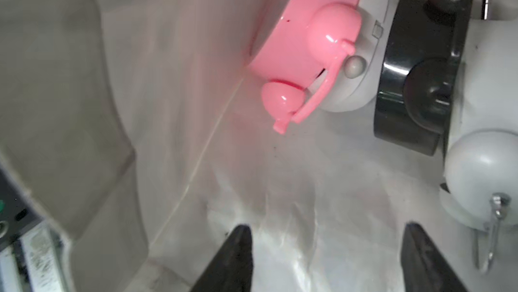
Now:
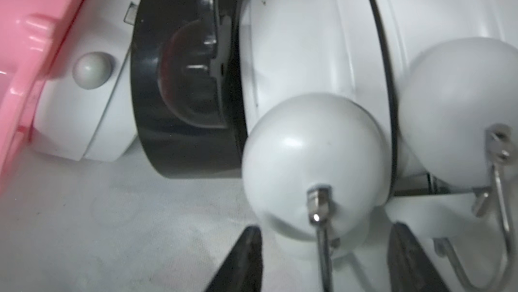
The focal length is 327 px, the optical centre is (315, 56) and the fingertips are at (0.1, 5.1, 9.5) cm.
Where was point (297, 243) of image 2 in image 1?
[460, 215]
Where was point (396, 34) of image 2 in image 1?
out of view
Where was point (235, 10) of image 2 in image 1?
[460, 52]
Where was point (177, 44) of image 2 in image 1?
[421, 72]
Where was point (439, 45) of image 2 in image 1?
out of view
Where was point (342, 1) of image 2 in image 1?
out of view
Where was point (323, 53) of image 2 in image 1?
out of view
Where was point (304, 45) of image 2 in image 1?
[505, 90]
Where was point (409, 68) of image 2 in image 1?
out of view
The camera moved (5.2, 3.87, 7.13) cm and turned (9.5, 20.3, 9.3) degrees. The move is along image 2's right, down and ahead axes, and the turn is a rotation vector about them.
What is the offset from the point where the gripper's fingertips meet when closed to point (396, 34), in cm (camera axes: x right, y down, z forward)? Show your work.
Match in image 1: out of view, so can't triangulate
Depth ≈ 12.4 cm
Right of the camera = (x - centre x) · depth / focal length = (396 - 315) · 12.4 / 327 = 3.1 cm
Down from the camera = (y - centre y) · depth / focal length = (34 - 56) · 12.4 / 327 = -0.8 cm
Offset = (right, down, depth) - fingertips = (3.1, -0.8, 12.4) - (0.1, 5.1, 9.5) = (3.0, -5.9, 2.9) cm
Between the fingers? no
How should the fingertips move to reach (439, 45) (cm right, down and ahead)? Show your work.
Match in image 1: out of view, so can't triangulate
Depth ≈ 12.0 cm
Right of the camera = (x - centre x) · depth / focal length = (439 - 315) · 12.0 / 327 = 4.6 cm
Down from the camera = (y - centre y) · depth / focal length = (45 - 56) · 12.0 / 327 = -0.4 cm
Offset = (right, down, depth) - fingertips = (4.6, -0.4, 12.0) - (0.1, 5.1, 9.5) = (4.5, -5.5, 2.5) cm
Between the fingers? no
